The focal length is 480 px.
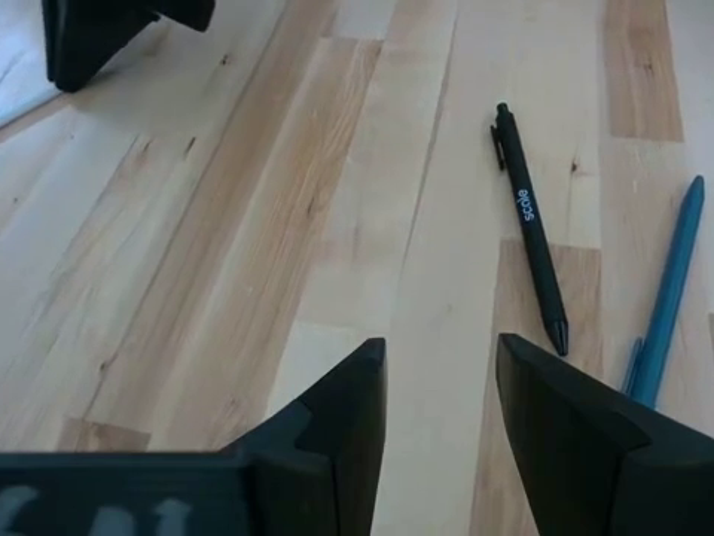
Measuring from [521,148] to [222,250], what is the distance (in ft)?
0.54

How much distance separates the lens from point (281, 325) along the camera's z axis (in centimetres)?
22.4

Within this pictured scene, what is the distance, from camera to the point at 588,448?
0.205 feet

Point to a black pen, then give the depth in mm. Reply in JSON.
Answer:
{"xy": [530, 225], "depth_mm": 222}

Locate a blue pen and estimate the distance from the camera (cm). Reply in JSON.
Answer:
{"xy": [665, 292], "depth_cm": 19.8}

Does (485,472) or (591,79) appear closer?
(485,472)

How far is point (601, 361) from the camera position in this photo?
192mm

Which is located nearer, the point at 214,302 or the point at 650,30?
the point at 214,302

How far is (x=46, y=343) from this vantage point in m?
0.24

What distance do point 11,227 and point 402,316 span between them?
0.22 metres

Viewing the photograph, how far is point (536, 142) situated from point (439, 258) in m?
0.09

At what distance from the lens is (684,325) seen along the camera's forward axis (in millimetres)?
194

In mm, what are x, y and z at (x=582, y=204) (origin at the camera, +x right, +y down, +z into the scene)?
(113, -32, 233)

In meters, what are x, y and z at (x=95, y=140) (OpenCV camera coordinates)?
(-0.159, -0.078, 0.307)

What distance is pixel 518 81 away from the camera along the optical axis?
0.28 m

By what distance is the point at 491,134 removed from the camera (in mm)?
263

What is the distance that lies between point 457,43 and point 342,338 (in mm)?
212

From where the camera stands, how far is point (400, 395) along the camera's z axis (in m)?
0.20
